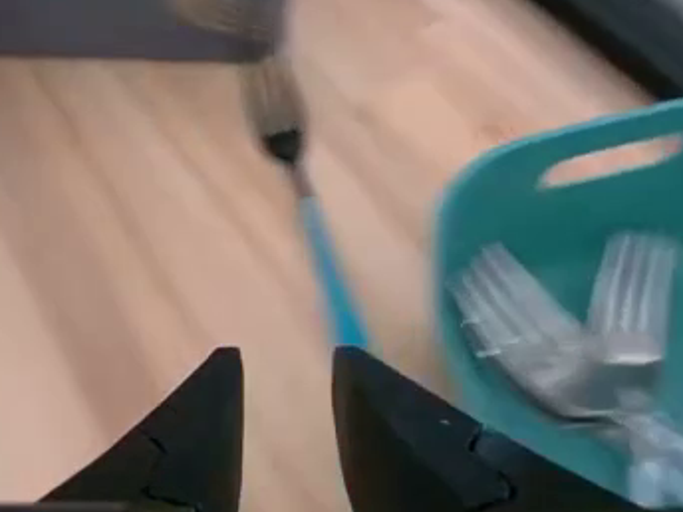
Operator: Depth of the spot at pixel (642, 112) from the viewer (cm)?
Robot: 20.9
Operator: What's the z-distance of the spot at pixel (106, 385) from the camera (cm)?
Robot: 23.5
Operator: depth check: the spot at pixel (525, 237) vs the spot at pixel (167, 183), which is farther
Robot: spot at pixel (167, 183)
Operator: Find the distance between the slim blue-handled metal fork at (312, 215) and the camera. [cm]
Robot: 27.3
Operator: is the spot at pixel (342, 78) nearer to camera compared to the spot at pixel (678, 328)
Reply YES or NO.
Robot: NO
Operator: distance camera the spot at pixel (122, 50)
[cm]
Robot: 30.5
Operator: How far would I have to move to get from the spot at pixel (167, 183) to the slim blue-handled metal fork at (312, 215) in a straight line (cm)?
Robot: 6.6
